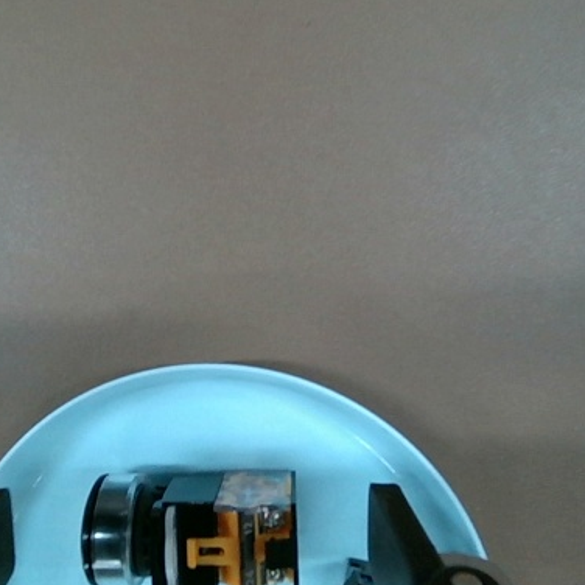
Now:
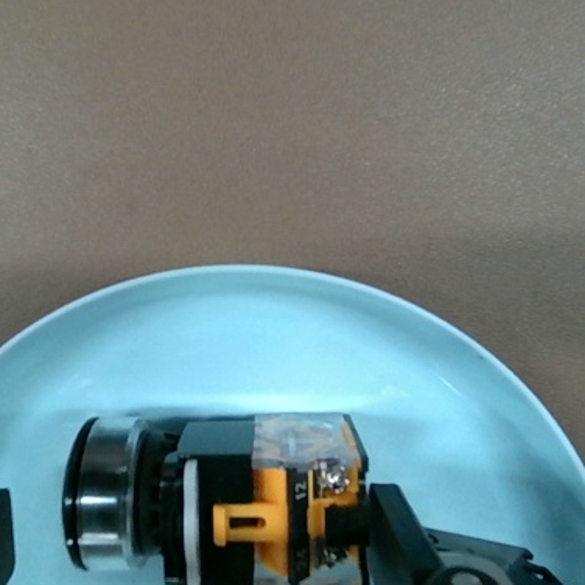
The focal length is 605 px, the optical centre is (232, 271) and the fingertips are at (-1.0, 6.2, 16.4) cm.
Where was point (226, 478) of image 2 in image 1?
[196, 519]
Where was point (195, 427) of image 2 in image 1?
[177, 481]
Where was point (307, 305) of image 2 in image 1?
[263, 390]
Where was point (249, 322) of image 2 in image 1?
[222, 402]
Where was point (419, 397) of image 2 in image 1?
[347, 457]
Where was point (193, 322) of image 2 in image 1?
[181, 402]
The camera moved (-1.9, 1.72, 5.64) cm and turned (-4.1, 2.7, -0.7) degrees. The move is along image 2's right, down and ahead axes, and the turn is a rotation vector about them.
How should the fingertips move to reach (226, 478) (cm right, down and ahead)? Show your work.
Match in image 1: (196, 519)
Lens distortion: small
With the camera's turn undone = (196, 519) rotated by (4.1, -2.7, 0.7) degrees = (166, 470)
Shift in x = 166 − 226 = -60 px
Pixels from centre = 166 − 232 = -66 px
Depth = (focal length × move right − pixels from centre × move ahead) ÷ shift = (605 × (-1.9) − (-66) × 5.64) ÷ (-60) = (-1149.5 − (-372.24)) ÷ (-60) = -777.26 ÷ (-60) = 13.0 cm
Right of the camera = (x − centre x) × depth ÷ focal length = (226 − 232) × 13.0 ÷ 605 = -0.1 cm
Down from the camera = (y − centre y) × depth ÷ focal length = (478 − 271) × 13.0 ÷ 605 = 4.4 cm
Offset = (right, down, depth) − fingertips = (-0.1, 4.4, 13.0) − (-1.0, 6.2, 16.4) = (0.9, -1.8, -3.4) cm
Between the fingers? no
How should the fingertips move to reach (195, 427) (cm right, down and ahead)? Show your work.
Match in image 1: (177, 481)
Lens distortion: small
With the camera's turn undone = (177, 481) rotated by (4.1, -2.7, 0.7) degrees = (147, 434)
Shift in x = 147 − 195 = -48 px
Pixels from centre = 147 − 232 = -85 px
Depth = (focal length × move right − pixels from centre × move ahead) ÷ shift = (605 × (-1.9) − (-85) × 5.64) ÷ (-48) = (-1149.5 − (-479.4)) ÷ (-48) = -670.1 ÷ (-48) = 14.0 cm
Right of the camera = (x − centre x) × depth ÷ focal length = (195 − 232) × 14.0 ÷ 605 = -0.9 cm
Down from the camera = (y − centre y) × depth ÷ focal length = (427 − 271) × 14.0 ÷ 605 = 3.6 cm
Offset = (right, down, depth) − fingertips = (-0.9, 3.6, 14.0) − (-1.0, 6.2, 16.4) = (0.1, -2.6, -2.4) cm
Between the fingers? no
